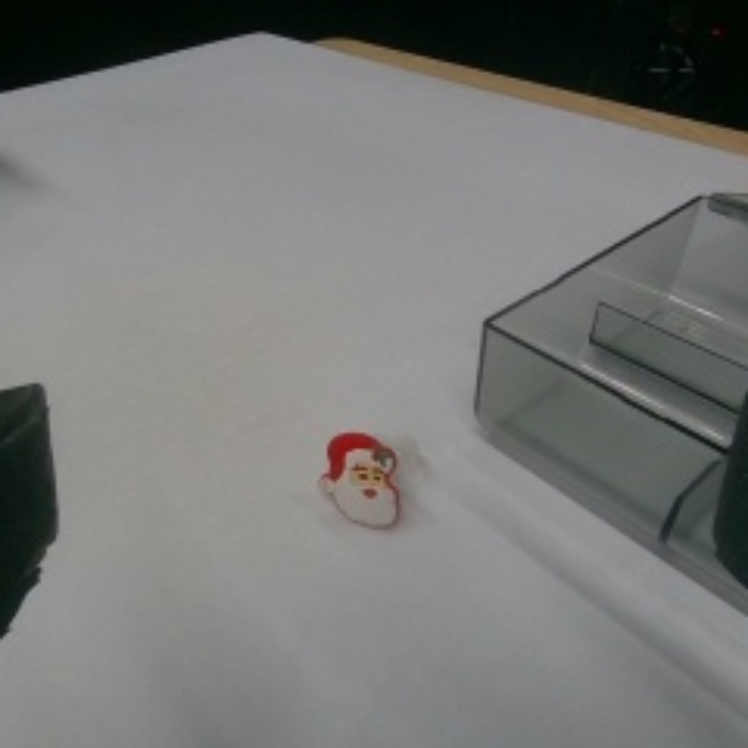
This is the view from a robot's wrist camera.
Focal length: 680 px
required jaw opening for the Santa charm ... 20mm.
